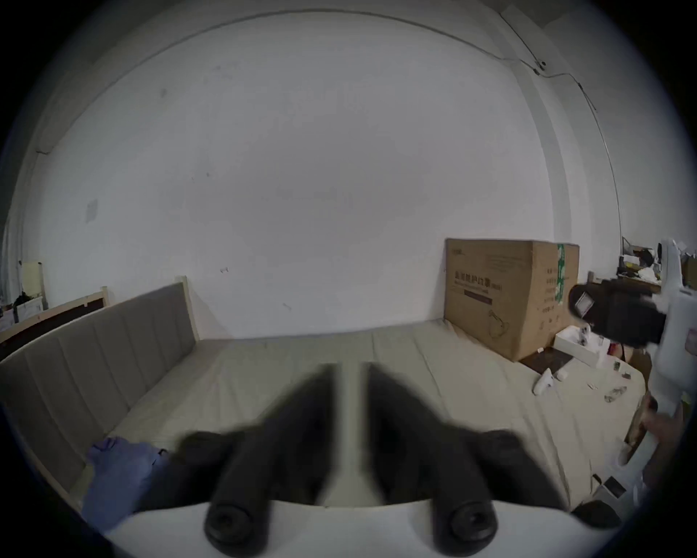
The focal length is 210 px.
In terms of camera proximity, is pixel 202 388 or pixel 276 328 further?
pixel 276 328

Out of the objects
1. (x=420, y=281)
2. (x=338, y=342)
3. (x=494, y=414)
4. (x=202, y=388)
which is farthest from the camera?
(x=420, y=281)

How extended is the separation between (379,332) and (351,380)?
0.424 meters

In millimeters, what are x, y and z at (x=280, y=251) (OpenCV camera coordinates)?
(-353, -144, 1016)

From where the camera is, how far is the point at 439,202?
1.090 metres

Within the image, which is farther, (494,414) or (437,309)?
(437,309)

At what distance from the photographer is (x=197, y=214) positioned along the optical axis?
0.908m

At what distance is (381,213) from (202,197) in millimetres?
1002

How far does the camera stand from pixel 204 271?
96.6 cm

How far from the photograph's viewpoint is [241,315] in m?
1.036

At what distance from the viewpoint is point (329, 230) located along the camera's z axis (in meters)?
1.035

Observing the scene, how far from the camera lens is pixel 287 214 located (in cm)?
99.0

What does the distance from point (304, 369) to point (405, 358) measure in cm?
41.1

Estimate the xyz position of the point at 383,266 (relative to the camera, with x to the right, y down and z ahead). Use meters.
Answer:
(0.187, -0.073, 1.107)

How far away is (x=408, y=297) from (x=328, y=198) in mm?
705

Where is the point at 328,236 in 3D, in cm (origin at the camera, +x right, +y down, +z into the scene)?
(-10.4, -22.3, 103.9)

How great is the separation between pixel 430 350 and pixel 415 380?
238 millimetres

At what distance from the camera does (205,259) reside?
95.7cm

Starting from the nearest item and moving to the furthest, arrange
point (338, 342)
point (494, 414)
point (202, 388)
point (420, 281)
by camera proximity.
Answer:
point (494, 414) < point (202, 388) < point (338, 342) < point (420, 281)

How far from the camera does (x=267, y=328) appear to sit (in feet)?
3.500

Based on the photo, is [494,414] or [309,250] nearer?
[494,414]

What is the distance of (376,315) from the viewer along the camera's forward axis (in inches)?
45.09

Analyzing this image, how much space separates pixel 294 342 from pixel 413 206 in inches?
38.15
